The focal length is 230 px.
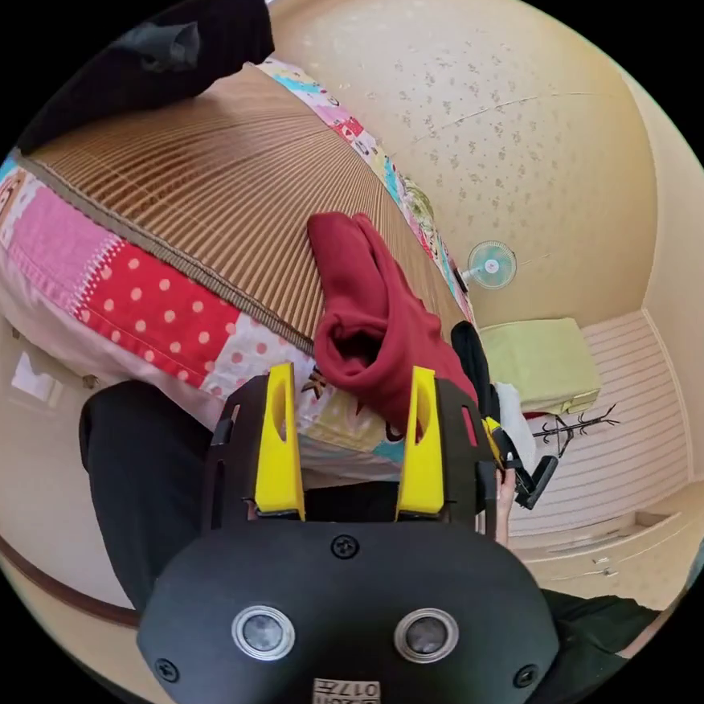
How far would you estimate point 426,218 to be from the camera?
106.1 centimetres

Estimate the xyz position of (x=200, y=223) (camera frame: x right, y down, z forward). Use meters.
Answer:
(-0.109, -0.095, 0.129)

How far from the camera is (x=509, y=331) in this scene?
2.044m

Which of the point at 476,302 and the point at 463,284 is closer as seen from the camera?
the point at 463,284

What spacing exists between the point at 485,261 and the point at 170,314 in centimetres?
173.9

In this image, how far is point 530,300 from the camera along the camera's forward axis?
1.804 meters

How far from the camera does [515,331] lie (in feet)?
6.585

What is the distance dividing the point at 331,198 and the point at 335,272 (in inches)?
7.72

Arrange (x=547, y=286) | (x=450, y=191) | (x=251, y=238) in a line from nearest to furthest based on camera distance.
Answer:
(x=251, y=238), (x=450, y=191), (x=547, y=286)

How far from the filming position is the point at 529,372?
1.757 meters

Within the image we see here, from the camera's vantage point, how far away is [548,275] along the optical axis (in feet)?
4.995

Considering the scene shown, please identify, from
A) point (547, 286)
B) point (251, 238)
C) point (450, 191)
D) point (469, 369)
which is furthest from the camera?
point (547, 286)

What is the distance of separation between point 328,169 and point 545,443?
2.686m

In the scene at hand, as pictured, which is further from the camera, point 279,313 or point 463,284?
point 463,284

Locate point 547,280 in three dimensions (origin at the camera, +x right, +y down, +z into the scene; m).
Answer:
(1.792, -0.706, 1.568)

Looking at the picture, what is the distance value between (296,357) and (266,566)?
148mm

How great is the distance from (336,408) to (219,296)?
0.449 ft

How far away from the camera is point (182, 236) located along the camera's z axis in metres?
0.115

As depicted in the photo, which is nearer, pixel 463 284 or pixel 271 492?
pixel 271 492

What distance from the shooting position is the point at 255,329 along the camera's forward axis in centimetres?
15.1

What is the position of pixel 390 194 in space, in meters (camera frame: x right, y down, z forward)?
(0.134, -0.572, 0.705)

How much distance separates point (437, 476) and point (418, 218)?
4.136 feet

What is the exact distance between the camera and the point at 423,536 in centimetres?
4.4
